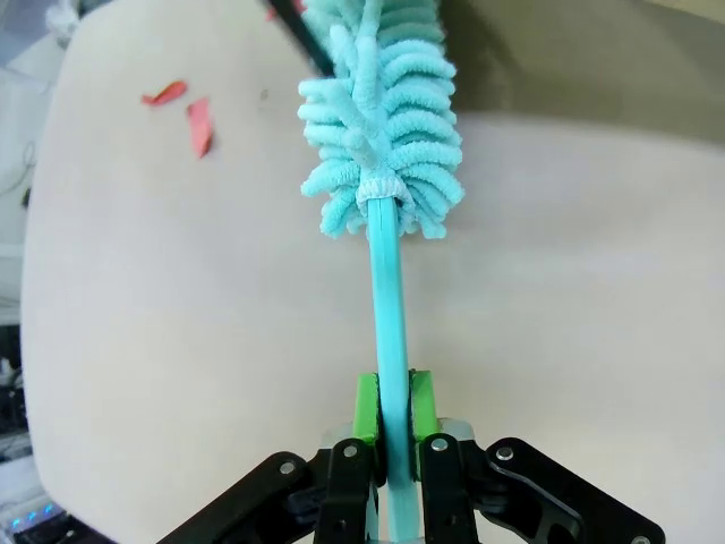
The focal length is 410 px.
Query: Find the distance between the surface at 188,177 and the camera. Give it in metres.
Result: ~0.292 metres.
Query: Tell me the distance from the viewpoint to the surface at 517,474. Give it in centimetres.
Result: ~8.7 centimetres.
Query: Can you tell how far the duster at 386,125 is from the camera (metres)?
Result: ~0.138 metres.
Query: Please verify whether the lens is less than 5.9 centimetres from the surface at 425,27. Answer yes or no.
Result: No.
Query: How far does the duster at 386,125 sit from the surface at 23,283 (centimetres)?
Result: ~45.2 centimetres.
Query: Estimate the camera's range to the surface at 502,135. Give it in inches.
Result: ~9.4 inches.
